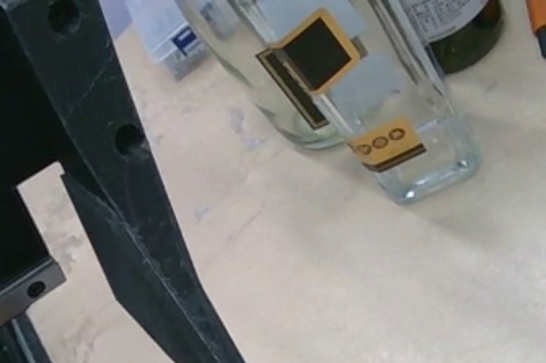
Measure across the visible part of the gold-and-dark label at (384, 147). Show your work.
Actual span ≈ 3.5 cm
Opposite edges: (359, 159), (416, 134)
Span in pixels = √((416 - 359)² + (159 - 134)²) = 62 px
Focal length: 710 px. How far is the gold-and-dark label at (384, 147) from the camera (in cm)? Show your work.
Depth = focal length × actual span / span in pixels = 710 × 3.5 / 62 = 40.1 cm
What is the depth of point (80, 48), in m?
0.161
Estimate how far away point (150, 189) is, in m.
0.170
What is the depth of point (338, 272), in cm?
46.8
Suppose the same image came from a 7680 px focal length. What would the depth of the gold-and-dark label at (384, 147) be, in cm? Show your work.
Depth = focal length × actual span / span in pixels = 7680 × 3.5 / 62 = 433.5 cm
